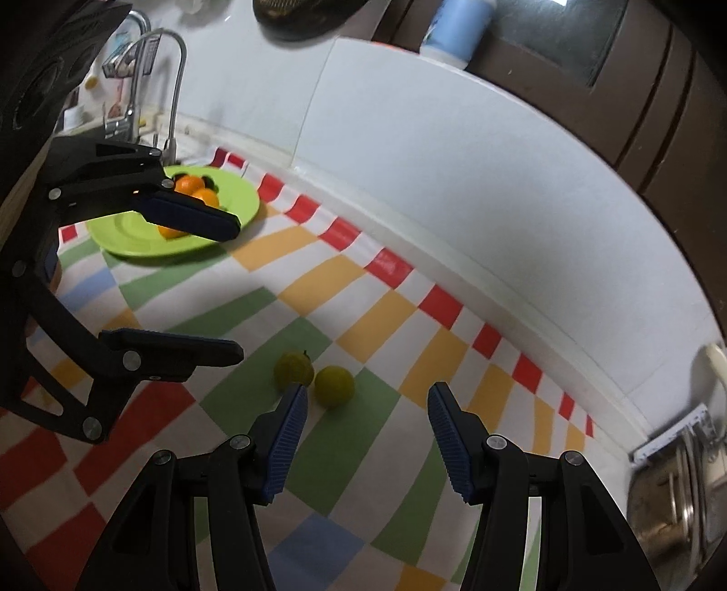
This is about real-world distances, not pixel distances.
> From point [313, 545], how far is point [265, 494]? Tell me briefly.
About 0.103 metres.
> From point [500, 337], how far is point [323, 454]? Tell me briefly.
About 0.241 metres.
> From point [487, 253], how far is point [291, 334]? Tell me briefly.
About 0.225 metres.
> Tell me how far into the scene point [291, 334] sits, measured from the camera. Answer in a sentence.
Its depth is about 0.220 metres.
> Which of these two is further from the camera: point [487, 253], point [313, 545]? Answer in a sentence.
Point [487, 253] is further away.
> Point [265, 494] vs point [387, 432]: is the first one nearer the camera?
Yes
> Checking: how far is point [500, 337] from my camera right now? Answer in a sentence.
The camera is 0.304 metres from point [500, 337].
> I want to know how far point [323, 454] is from the camera. Tell me briefly.
0.163 metres, roughly.
